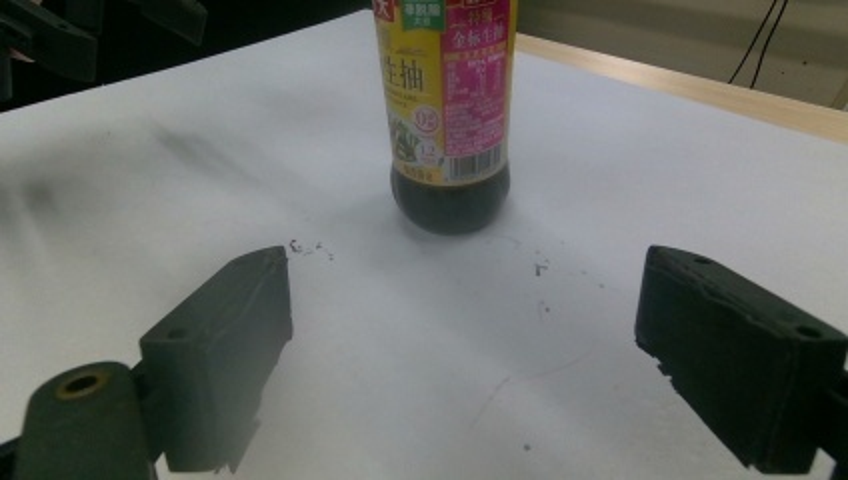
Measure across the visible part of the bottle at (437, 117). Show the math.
Actual span: about 5.5 cm
Opposite edges: (389, 117), (509, 117)
Apparent span = 509 - 389 = 120 px
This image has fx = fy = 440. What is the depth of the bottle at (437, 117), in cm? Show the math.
Distance = focal length * actual span / apparent span = 440 * 5.5 / 120 = 20.2 cm
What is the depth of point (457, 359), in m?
0.17
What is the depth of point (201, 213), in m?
0.26
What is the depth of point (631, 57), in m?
1.38
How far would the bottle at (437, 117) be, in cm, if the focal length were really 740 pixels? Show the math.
Distance = focal length * actual span / apparent span = 740 * 5.5 / 120 = 33.9 cm
